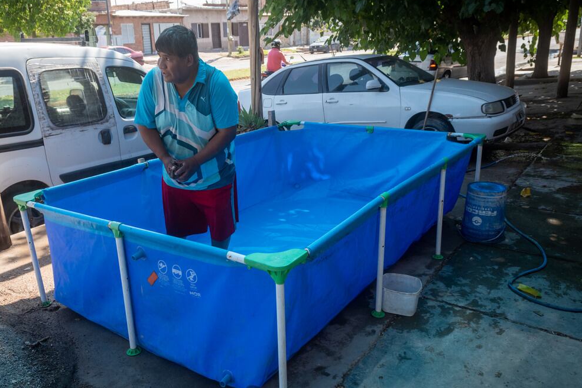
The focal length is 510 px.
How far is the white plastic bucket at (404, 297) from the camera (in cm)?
361.7
